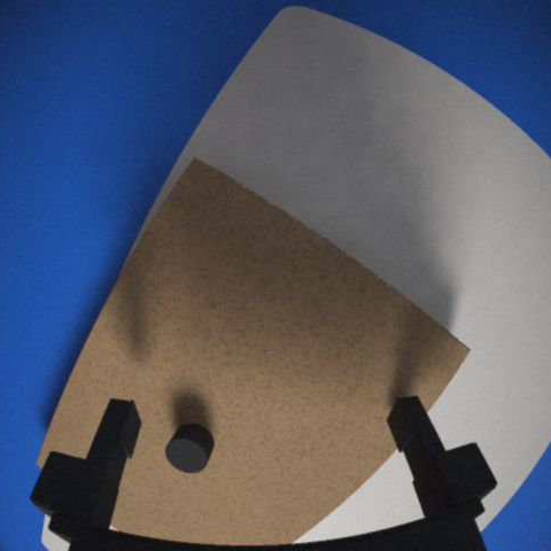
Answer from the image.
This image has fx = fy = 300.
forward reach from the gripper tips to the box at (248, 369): 1.8 centimetres
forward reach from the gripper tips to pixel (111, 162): 8.4 centimetres
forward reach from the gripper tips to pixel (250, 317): 2.6 centimetres
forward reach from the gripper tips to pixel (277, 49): 10.0 centimetres
